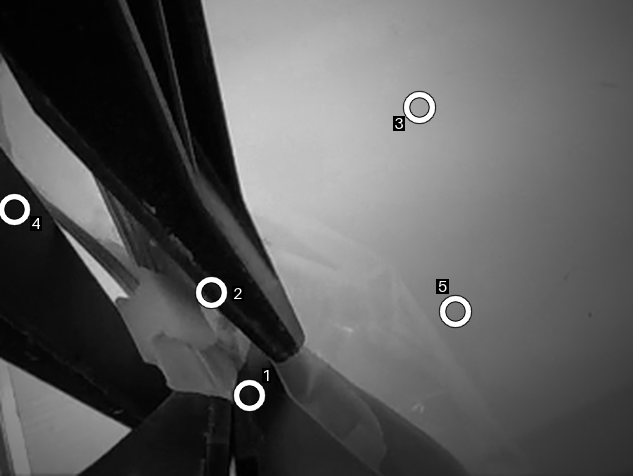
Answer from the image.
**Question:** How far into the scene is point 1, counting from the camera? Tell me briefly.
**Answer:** About 10.7 cm.

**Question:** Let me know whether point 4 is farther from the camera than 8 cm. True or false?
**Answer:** true

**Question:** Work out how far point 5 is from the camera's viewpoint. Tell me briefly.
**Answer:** Roughly 41.2 cm from the viewpoint.

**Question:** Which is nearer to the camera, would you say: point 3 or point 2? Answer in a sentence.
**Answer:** It looks like point 2 is nearer.

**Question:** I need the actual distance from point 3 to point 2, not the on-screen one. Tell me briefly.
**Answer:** About 36.6 cm, straight-line.

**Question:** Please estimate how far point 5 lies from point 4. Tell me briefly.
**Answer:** Estimated: 31.9 cm.

